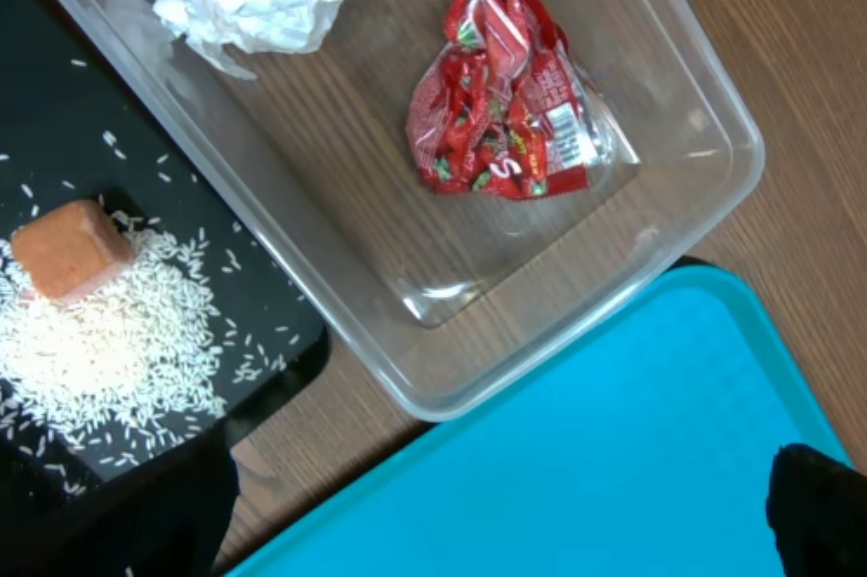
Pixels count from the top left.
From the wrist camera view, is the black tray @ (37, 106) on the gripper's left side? Yes
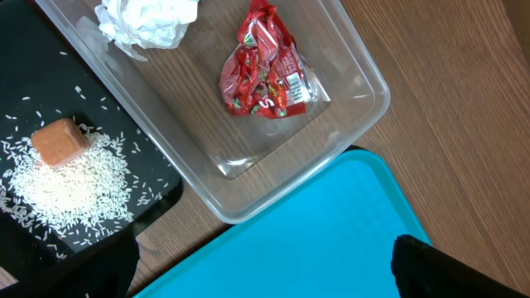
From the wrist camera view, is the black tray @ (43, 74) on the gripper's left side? Yes
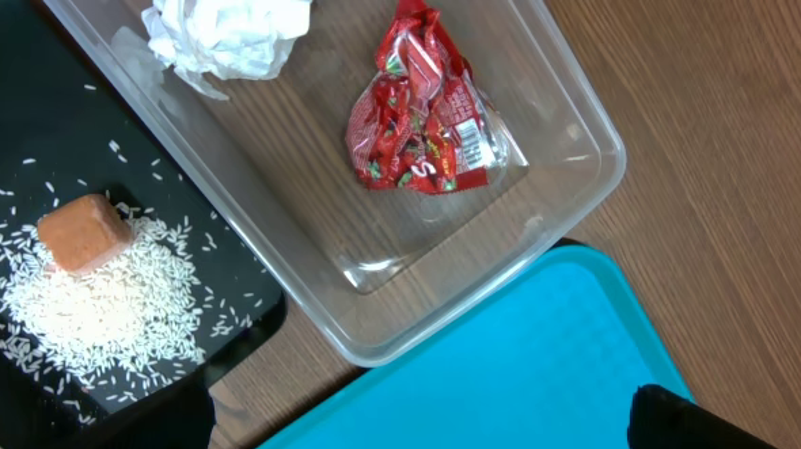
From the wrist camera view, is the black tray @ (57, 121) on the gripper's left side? Yes
